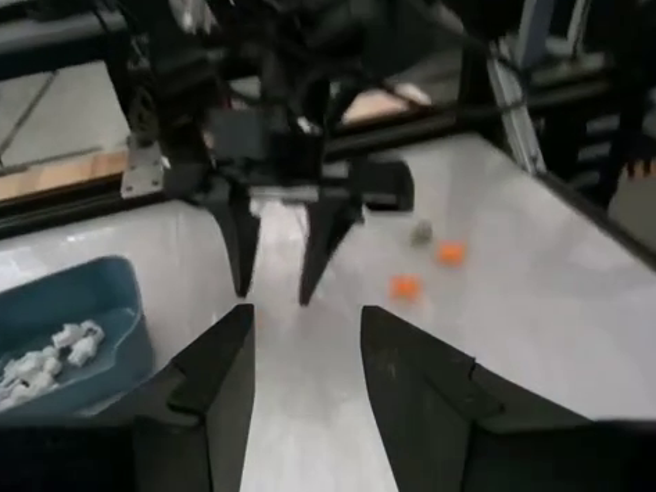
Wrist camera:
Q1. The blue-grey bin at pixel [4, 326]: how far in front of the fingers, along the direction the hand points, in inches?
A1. 9.1

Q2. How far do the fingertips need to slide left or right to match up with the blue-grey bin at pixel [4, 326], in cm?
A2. 23.2 left

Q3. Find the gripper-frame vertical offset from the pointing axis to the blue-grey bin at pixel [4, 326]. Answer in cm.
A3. 13.4 down

